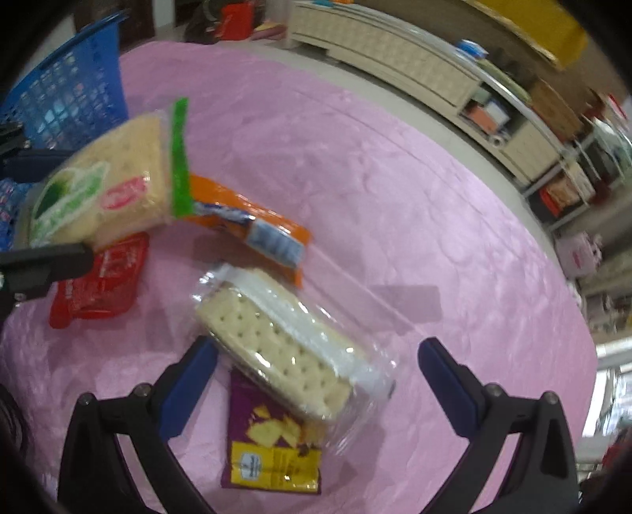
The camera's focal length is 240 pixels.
nearer the camera? pixel 435,196 or pixel 273,469
=> pixel 273,469
How much is the distance from pixel 236,334 to pixel 182,235?
=> approximately 71 mm
Can you tell if pixel 350,111 is more than 400 mm away from the camera?
=> no
Depth comparison between pixel 236,334 and pixel 393,329: which is farther?
=> pixel 393,329
Next, the distance between pixel 393,329 and pixel 273,469.
=> approximately 101 mm
Say the depth of pixel 182,235.
=> approximately 128 mm
I'd like the distance from the camera to pixel 419,440.
=> approximately 110 mm
